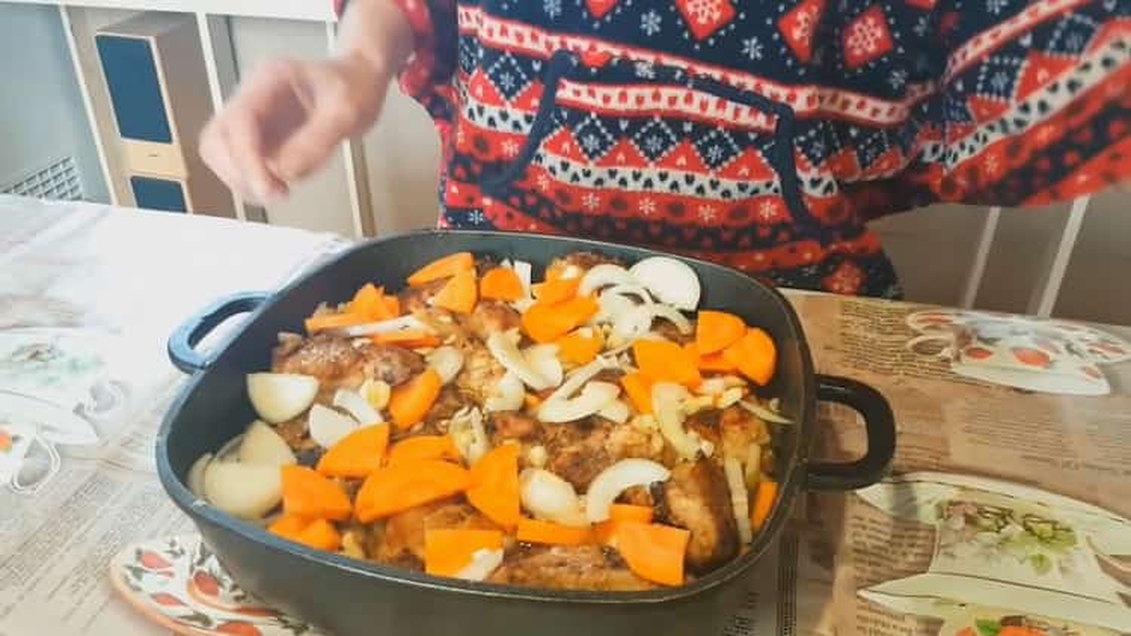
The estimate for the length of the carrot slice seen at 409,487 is 5 centimetres.
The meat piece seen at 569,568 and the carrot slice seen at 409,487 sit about 8 centimetres from each other.
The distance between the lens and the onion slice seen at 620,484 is 63 centimetres.
